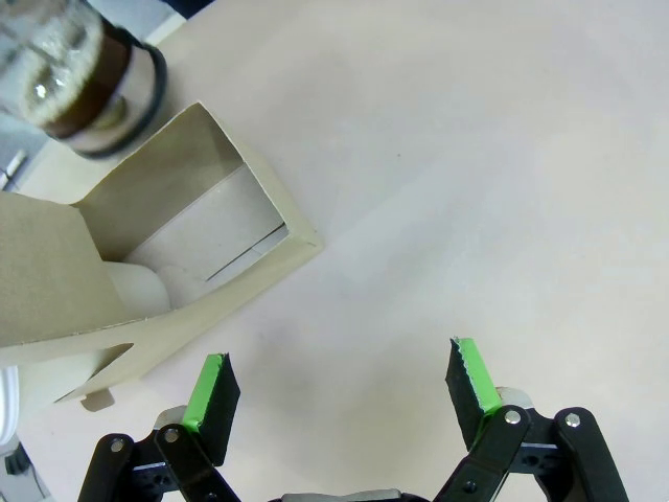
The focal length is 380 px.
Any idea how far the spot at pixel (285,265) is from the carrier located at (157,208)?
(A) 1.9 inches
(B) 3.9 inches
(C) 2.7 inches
B
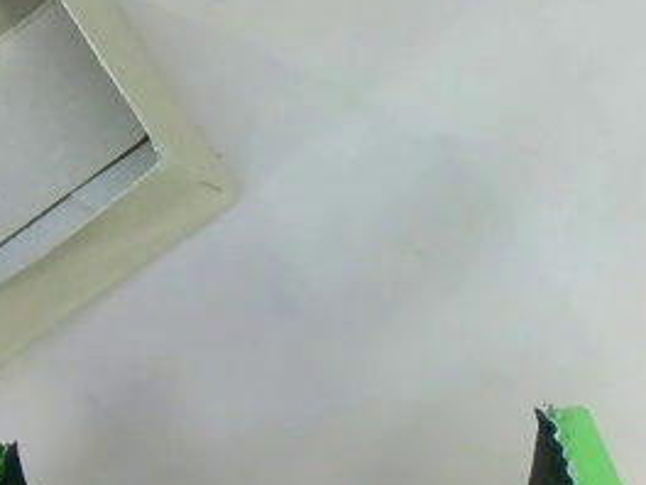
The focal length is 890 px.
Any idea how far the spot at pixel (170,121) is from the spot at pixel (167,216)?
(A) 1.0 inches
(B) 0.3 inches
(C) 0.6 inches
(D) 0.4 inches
A
